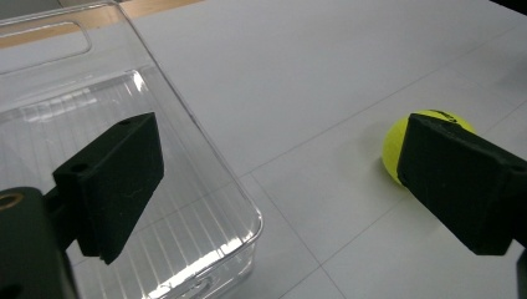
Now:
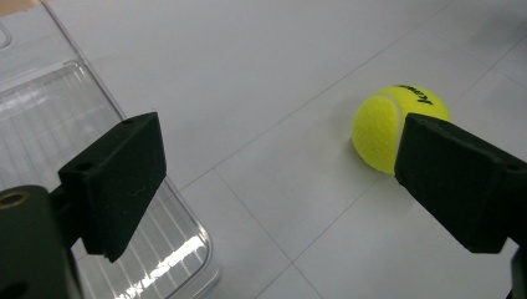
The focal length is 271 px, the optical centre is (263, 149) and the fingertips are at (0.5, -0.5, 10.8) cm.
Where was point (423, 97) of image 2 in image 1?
[452, 120]
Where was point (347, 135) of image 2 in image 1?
[376, 154]
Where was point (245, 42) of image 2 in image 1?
[286, 66]
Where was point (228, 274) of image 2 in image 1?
[259, 269]
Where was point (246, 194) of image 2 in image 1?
[280, 199]
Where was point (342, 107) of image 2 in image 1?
[372, 130]
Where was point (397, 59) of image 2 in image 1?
[424, 91]
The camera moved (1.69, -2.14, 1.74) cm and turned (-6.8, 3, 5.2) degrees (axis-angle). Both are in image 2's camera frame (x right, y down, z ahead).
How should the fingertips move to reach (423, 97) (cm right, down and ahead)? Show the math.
Same point in image 1: (452, 120)
Lens distortion: small
With the camera's turn undone = (452, 120) rotated by (6.8, -3, -5.2) degrees = (431, 72)
Disparity in y = 72 - 97 = -25 px
Pixels from centre = 72 - 149 = -77 px
Depth = (focal length * move down - pixels from centre * move ahead) / disparity = (271 * (-2.14) - (-77) * 1.74) / (-25) = (-579.94 - (-133.98)) / (-25) = -445.96 / (-25) = 17.8 cm
Right of the camera = (x - centre x) * depth / focal length = (423 - 263) * 17.8 / 271 = 10.5 cm
Down from the camera = (y - centre y) * depth / focal length = (97 - 149) * 17.8 / 271 = -3.4 cm
Offset = (right, down, depth) - fingertips = (10.5, -3.4, 17.8) - (0.5, -0.5, 10.8) = (10.0, -2.9, 7.0) cm
Between the fingers? no
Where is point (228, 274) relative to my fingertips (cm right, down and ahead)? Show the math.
Same point in image 1: (259, 269)
Lens distortion: small
With the camera's turn undone = (259, 269) rotated by (6.8, -3, -5.2) degrees = (254, 233)
Disparity in y = 233 - 274 = -41 px
Pixels from centre = 233 - 149 = 84 px
Depth = (focal length * move down - pixels from centre * move ahead) / disparity = (271 * (-2.14) - 84 * 1.74) / (-41) = (-579.94 - 146.16) / (-41) = -726.1 / (-41) = 17.7 cm
Right of the camera = (x - centre x) * depth / focal length = (228 - 263) * 17.7 / 271 = -2.3 cm
Down from the camera = (y - centre y) * depth / focal length = (274 - 149) * 17.7 / 271 = 8.2 cm
Offset = (right, down, depth) - fingertips = (-2.3, 8.2, 17.7) - (0.5, -0.5, 10.8) = (-2.8, 8.7, 6.9) cm
Between the fingers? no
